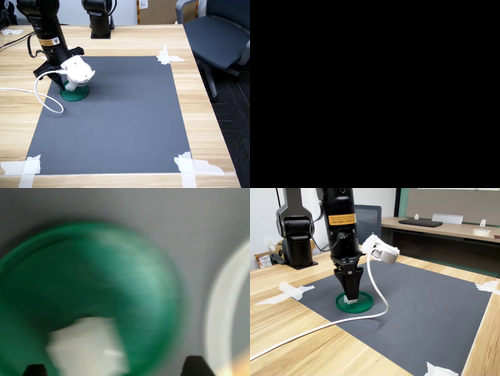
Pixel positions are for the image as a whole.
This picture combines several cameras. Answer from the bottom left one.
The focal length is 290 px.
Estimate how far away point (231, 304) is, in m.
0.139
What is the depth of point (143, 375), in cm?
14.8
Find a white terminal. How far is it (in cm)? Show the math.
Position in the image: (87, 349)
Edges: (54, 364), (120, 341)
Size in pixels = √((120 - 54)² + (364 - 341)²) = 70 px
True size ≈ 3.3 cm
Distance from the camera = focal length · true size / size in pixels = 290 · 3.3 / 70 = 13.7 cm
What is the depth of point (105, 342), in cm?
13.7
